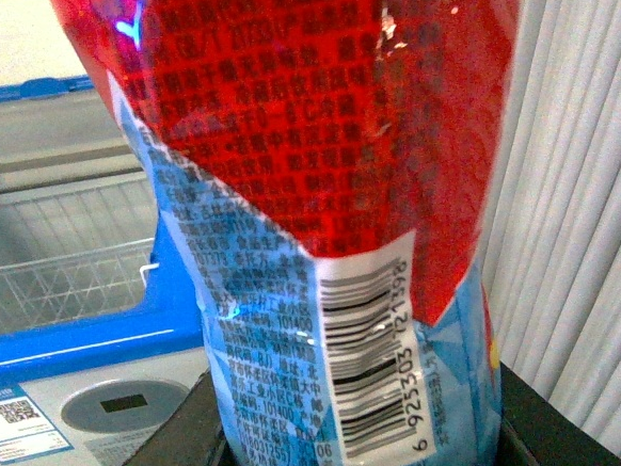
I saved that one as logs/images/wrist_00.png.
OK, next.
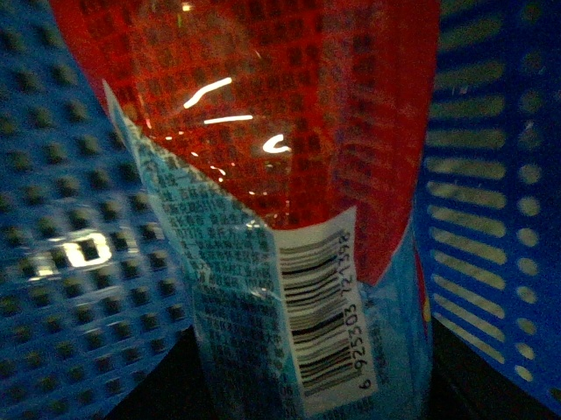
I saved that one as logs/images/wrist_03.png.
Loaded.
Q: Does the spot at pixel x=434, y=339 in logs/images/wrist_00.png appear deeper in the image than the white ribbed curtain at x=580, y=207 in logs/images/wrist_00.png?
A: nope
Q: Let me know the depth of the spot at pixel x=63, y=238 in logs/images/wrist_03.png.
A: roughly 14.9 cm
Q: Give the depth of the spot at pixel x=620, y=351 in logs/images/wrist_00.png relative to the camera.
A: roughly 43.2 cm
